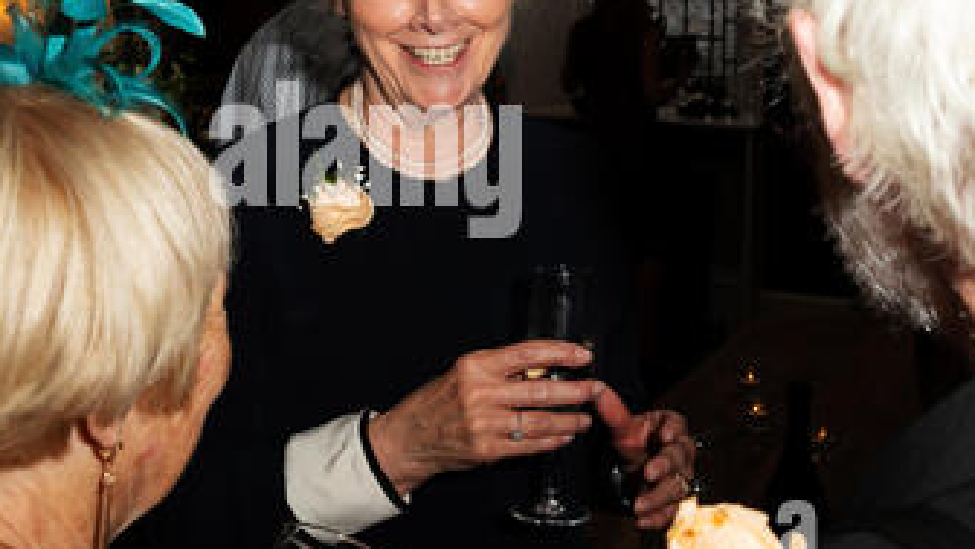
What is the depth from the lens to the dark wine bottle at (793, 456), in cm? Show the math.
Opposite edges: (795, 380), (795, 523)
Actual size parallel to the image plane ≈ 21.6 cm
Size in pixels = 523 − 380 = 143 px
Focal length ≈ 1370 px
Distance from the camera = focal length × actual size / size in pixels = 1370 × 21.6 / 143 = 206.9 cm
